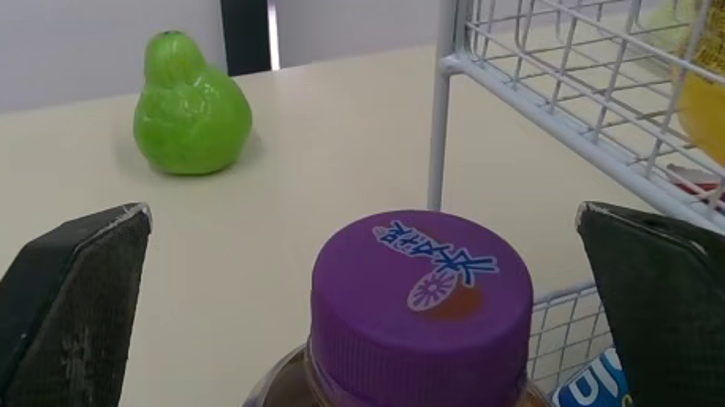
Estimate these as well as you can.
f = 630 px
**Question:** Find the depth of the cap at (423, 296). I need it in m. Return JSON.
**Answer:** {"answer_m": 0.071}

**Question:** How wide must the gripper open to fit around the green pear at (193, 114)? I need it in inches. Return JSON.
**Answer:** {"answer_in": 2.7}

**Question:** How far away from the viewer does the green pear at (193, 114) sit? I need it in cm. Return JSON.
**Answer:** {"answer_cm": 37.4}

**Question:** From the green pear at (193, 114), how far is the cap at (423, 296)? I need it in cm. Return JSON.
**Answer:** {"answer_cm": 31.8}

